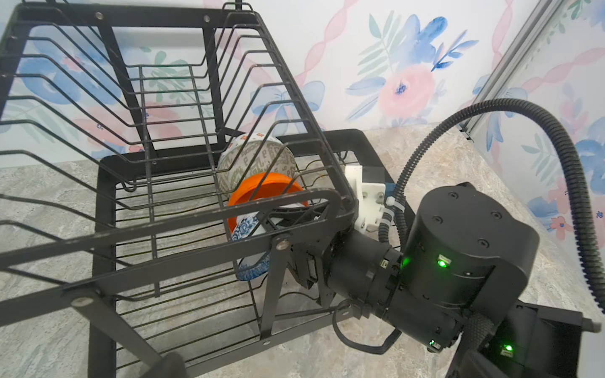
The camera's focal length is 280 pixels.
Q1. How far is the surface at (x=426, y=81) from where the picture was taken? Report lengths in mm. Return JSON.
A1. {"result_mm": 616}

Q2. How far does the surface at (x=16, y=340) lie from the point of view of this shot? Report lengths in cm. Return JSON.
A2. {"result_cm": 32.5}

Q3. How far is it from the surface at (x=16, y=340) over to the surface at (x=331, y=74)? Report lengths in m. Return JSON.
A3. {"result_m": 0.551}

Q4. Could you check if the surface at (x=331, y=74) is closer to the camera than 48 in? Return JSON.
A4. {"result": true}

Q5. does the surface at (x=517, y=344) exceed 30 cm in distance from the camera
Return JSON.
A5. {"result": false}

